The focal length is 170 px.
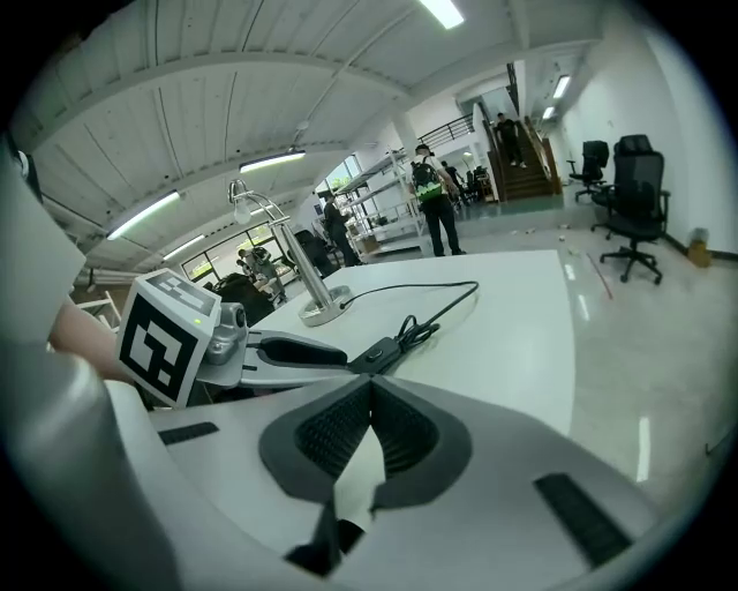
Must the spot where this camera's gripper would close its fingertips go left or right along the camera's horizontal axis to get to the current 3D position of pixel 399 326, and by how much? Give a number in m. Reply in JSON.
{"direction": "right", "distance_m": 0.052}

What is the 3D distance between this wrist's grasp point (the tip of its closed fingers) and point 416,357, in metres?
0.117

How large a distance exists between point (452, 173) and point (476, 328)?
556.8 cm

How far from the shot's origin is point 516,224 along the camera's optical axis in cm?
227.3

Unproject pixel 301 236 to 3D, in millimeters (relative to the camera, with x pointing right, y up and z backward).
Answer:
(-914, 733, -2149)

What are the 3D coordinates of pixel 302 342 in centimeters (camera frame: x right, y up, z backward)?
(-7.5, -5.6, -18.1)

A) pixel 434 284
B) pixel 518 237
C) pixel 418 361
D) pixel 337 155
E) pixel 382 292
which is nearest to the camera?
pixel 418 361

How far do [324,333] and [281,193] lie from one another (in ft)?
17.509

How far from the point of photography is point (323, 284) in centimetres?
41.0

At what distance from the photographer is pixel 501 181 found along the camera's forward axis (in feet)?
10.302

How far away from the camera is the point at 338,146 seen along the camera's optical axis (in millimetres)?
3172

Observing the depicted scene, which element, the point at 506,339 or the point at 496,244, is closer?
the point at 506,339

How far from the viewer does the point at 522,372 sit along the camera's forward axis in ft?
0.403

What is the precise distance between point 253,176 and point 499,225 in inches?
194.70

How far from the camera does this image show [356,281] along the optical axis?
55.9cm

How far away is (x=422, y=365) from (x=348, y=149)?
15.094ft

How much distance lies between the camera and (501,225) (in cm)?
248.6

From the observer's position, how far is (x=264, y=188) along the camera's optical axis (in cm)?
376.2

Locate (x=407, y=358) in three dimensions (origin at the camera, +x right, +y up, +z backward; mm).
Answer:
(46, -83, -206)

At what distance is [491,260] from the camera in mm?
318

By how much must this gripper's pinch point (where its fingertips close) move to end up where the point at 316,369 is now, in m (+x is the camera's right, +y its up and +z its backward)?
(-0.041, -0.017, -0.037)

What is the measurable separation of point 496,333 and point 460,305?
77 mm

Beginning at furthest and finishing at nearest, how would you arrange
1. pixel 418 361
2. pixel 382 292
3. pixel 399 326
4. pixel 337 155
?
pixel 337 155
pixel 382 292
pixel 399 326
pixel 418 361

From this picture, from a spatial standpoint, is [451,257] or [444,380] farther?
[451,257]

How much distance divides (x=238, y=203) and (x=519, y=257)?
674mm

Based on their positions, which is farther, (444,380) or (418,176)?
(418,176)

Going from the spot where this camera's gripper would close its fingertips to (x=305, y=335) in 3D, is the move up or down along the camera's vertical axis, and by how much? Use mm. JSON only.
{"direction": "down", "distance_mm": 43}
